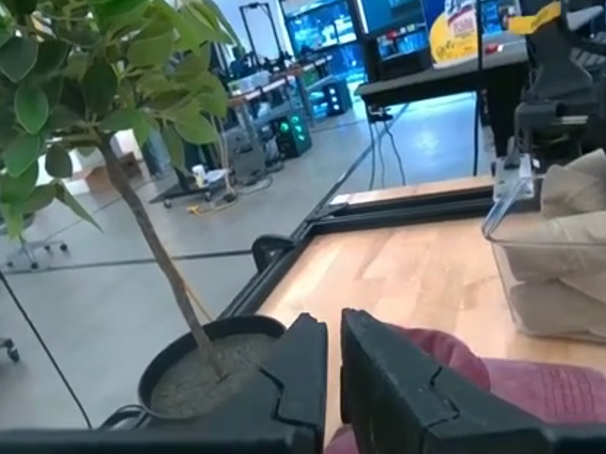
In this image, the surface at (256, 34) is behind the surface at (174, 110) by roughly 4.87 m.
Relative to the camera, the surface at (13, 365) sits at a depth of 2.71 m.
From the lens, the surface at (98, 335) is about 2.76 m away.
